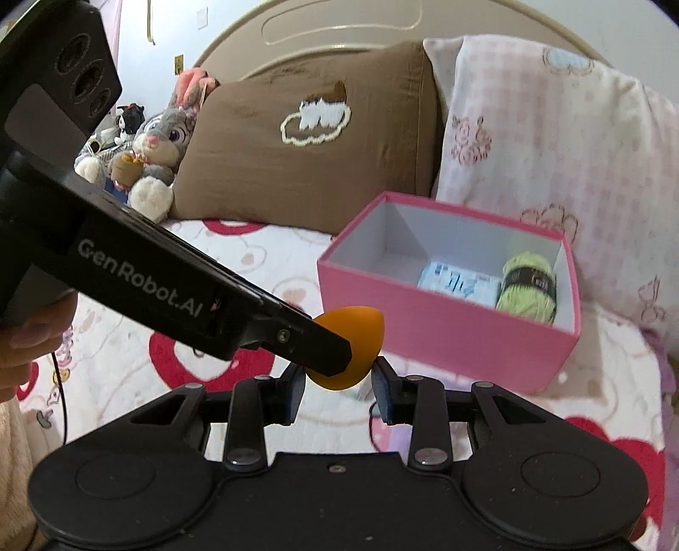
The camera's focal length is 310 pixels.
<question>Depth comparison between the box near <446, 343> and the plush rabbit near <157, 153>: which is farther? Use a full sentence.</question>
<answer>Seen from the camera, of the box near <446, 343> and the plush rabbit near <157, 153> the further one is the plush rabbit.</answer>
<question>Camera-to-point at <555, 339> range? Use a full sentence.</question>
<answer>The photo places the point at <555, 339> at a depth of 24.4 cm.</answer>
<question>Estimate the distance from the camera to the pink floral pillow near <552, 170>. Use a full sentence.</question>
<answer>The pink floral pillow near <552, 170> sits 34.4 cm from the camera.</answer>
